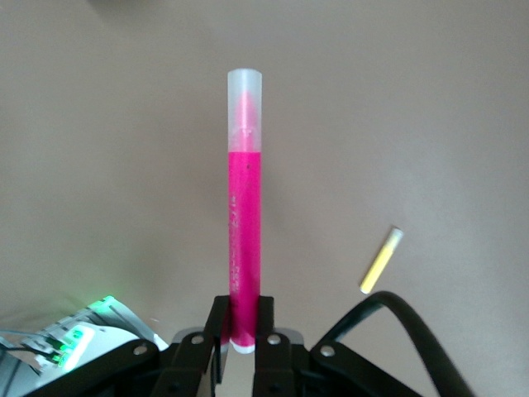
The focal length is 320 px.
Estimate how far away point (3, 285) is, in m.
0.565
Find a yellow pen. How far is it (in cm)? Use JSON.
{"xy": [381, 261], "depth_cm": 52.7}
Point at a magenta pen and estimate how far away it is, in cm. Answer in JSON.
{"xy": [245, 223], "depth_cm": 13.8}
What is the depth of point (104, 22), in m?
0.373
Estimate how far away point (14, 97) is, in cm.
41.3
